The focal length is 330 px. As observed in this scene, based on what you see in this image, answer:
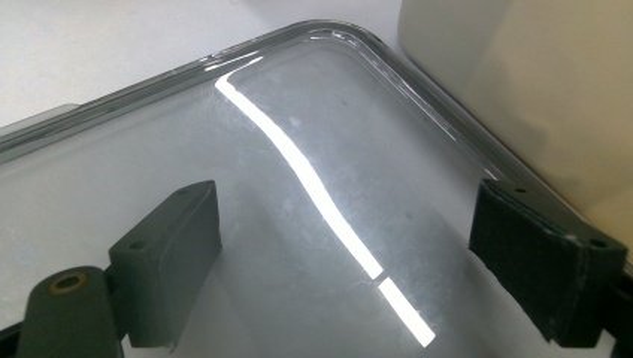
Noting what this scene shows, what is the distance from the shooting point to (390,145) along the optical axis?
0.408ft

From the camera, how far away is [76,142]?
12.2 cm

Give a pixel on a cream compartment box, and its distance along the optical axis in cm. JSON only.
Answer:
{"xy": [538, 82], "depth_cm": 9.9}

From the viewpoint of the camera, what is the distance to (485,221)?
3.29 inches

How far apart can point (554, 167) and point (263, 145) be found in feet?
0.34

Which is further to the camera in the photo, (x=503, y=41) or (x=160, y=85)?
(x=160, y=85)

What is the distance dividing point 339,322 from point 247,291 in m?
0.03

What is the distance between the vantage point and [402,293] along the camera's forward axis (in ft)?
0.32

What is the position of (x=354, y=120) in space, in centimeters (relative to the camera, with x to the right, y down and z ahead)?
(1.5, -2.3, 13.0)

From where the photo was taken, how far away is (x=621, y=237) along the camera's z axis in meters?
0.10

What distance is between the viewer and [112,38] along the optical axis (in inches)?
6.03

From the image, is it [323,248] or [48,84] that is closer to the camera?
[323,248]

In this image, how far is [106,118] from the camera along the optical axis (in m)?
0.13

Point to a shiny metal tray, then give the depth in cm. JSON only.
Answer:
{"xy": [284, 45], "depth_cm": 14.9}

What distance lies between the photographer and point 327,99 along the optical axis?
0.444ft

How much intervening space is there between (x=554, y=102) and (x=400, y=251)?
65 millimetres

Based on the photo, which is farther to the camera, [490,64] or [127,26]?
[127,26]

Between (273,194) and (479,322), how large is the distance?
2.97 inches

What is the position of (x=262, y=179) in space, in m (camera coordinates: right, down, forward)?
(-0.019, 0.001, 0.117)
